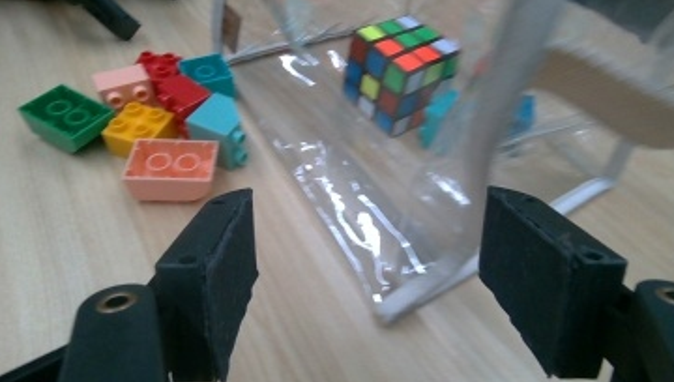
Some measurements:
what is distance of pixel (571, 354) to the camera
2.9 inches

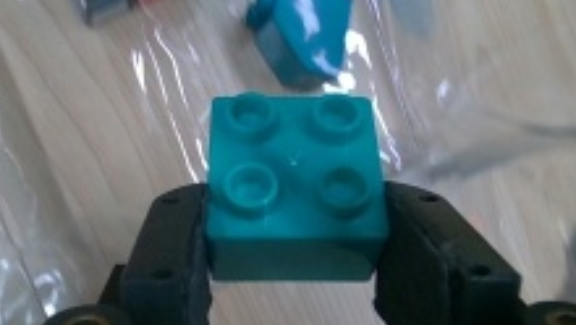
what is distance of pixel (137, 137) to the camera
8.6 inches

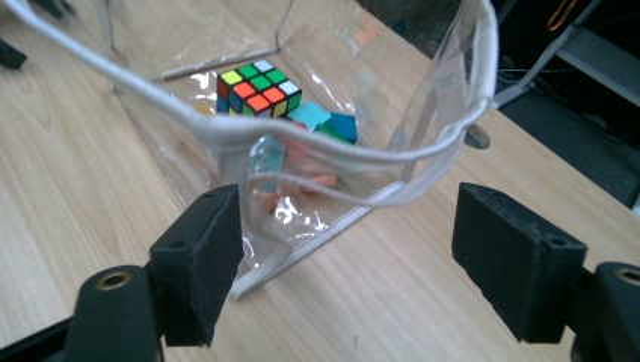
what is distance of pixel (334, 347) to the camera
9.3 inches

